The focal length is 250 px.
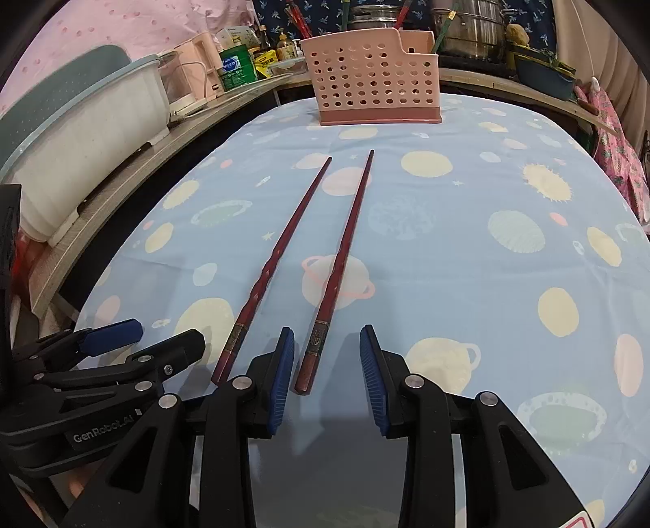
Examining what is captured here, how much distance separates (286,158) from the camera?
283 millimetres

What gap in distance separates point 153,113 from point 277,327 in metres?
0.477

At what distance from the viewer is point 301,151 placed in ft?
0.941

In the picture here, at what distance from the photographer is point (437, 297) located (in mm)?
133

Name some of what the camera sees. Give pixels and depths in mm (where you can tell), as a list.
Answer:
- pink floral cloth (618, 146)
- white tub (81, 134)
- pink perforated utensil basket (376, 79): 261 mm

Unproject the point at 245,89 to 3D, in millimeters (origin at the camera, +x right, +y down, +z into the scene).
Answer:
(-222, -503, 528)

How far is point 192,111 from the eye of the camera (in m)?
0.468

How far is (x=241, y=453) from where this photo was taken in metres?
0.049

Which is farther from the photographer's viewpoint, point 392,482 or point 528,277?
point 528,277

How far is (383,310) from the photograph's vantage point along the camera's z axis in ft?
0.448

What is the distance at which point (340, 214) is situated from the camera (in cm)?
19.4

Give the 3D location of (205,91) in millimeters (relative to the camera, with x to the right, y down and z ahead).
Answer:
(-332, -499, 498)

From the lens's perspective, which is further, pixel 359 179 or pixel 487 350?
pixel 359 179

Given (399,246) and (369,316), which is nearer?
(369,316)

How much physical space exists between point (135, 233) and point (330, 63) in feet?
1.166

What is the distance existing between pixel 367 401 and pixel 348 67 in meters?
0.369

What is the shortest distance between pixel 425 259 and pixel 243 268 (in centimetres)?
12.7

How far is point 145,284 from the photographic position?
0.653 feet
